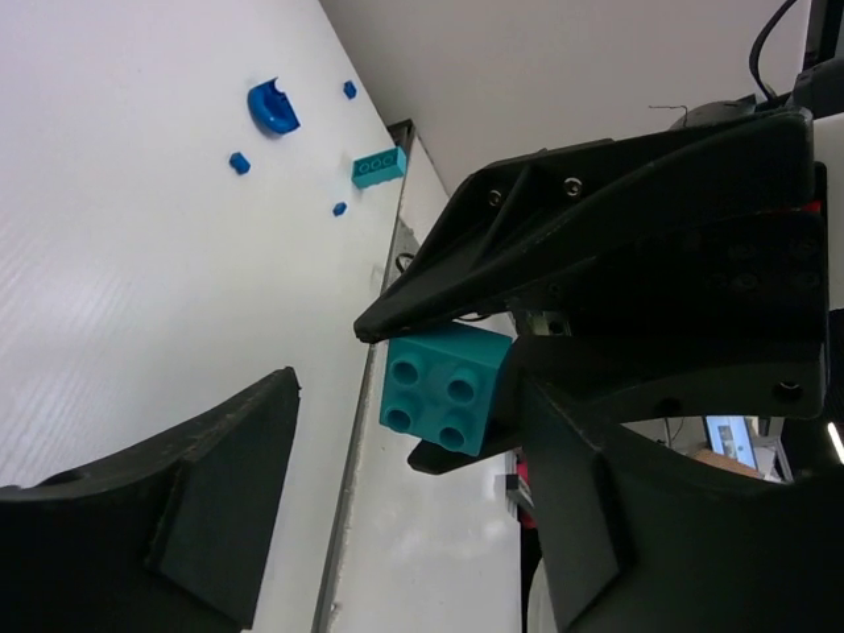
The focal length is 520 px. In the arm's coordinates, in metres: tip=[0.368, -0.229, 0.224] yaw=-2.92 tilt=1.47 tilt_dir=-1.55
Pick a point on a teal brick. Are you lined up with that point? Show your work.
Teal brick: at (441, 376)
Going straight down, the gripper lands at: (403, 381)
Error right in the picture ≈ -0.001 m
Error up in the picture ≈ -0.002 m
Picture right, in the arm's axes = (cos(yaw), sin(yaw)) = (cos(-2.92), sin(-2.92)) = (-0.976, -0.220)
Picture up, in the arm's axes = (-sin(yaw), cos(yaw)) = (0.220, -0.976)
Move = error right · picture right + error up · picture up = -0.001 · (-0.976, -0.220) + (-0.002) · (0.220, -0.976) = (0.001, 0.002) m
New position = tip + move = (0.368, -0.229) + (0.001, 0.002) = (0.369, -0.227) m
Length of the move = √(0.001² + 0.002²) = 0.002 m
Lined up (within 0.02 m)? 0.002 < 0.02, so yes
